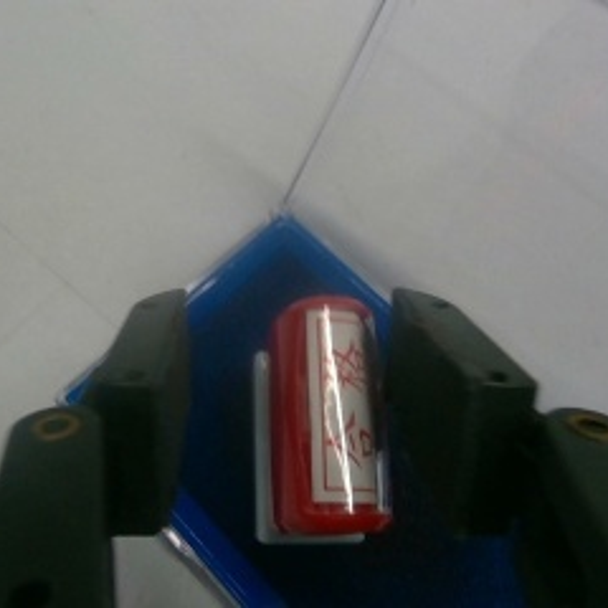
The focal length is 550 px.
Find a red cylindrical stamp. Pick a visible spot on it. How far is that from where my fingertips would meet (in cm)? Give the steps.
Where the fingertips would meet: at (283, 335), depth ≈ 11.2 cm
Red cylindrical stamp: at (328, 447), depth ≈ 9.0 cm
Forward = object depth − fingertip depth = 9.0 − 11.2 = -2.2 cm
Right of the fingertips ≈ 0.6 cm
Down from the fingertips ≈ 1.7 cm
Total distance = √(forward² + right² + down²) = √((-2.2)² + 0.6² + 1.7²) = 2.8 cm
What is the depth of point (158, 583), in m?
0.143
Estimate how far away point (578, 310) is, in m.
0.175
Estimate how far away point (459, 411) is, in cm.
7.4
